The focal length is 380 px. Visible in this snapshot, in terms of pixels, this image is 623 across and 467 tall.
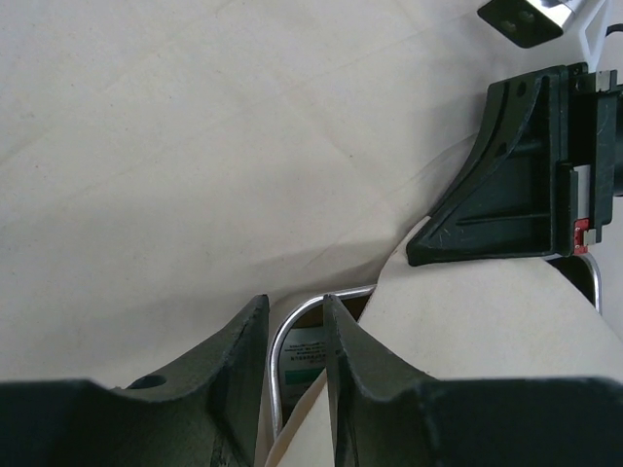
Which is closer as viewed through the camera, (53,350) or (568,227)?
(53,350)

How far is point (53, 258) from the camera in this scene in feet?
0.551

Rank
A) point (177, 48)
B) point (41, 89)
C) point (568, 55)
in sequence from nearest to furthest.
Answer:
point (41, 89)
point (177, 48)
point (568, 55)

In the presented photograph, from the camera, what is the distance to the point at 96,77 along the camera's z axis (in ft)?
0.565

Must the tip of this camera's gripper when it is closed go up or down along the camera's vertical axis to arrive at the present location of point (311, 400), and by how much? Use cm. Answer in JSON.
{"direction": "down", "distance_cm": 5.8}

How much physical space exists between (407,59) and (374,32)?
0.028 metres

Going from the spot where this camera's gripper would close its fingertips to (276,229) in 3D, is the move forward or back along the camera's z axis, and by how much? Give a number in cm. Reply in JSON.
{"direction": "forward", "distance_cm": 6.2}

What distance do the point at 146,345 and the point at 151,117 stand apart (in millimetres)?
111

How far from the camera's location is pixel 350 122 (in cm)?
22.6

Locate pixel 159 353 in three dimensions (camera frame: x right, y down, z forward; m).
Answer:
(-0.079, 0.058, 0.187)

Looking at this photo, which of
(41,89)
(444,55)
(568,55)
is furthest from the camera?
(444,55)

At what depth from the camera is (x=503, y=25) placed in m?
0.222

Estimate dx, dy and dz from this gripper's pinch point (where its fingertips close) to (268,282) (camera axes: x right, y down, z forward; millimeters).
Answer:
(-19, 1, 61)

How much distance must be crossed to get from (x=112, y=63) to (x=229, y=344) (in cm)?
15.3

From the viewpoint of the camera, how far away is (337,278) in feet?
0.741

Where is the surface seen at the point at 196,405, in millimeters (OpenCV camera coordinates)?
(-17, 24, 53)

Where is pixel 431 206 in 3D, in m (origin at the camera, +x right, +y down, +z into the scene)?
(0.076, -0.020, 0.254)

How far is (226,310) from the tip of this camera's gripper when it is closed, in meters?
0.067

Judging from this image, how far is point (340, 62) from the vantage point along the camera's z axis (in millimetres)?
222

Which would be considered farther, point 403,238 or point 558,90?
point 403,238

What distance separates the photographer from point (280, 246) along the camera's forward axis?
0.693 ft

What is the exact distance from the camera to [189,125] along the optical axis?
0.189 meters

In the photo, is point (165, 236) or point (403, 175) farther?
point (403, 175)

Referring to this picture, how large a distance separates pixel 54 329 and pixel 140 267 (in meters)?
0.045

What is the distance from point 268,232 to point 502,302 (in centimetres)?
14.4

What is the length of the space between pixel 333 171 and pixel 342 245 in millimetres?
44

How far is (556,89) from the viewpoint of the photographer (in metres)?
0.192
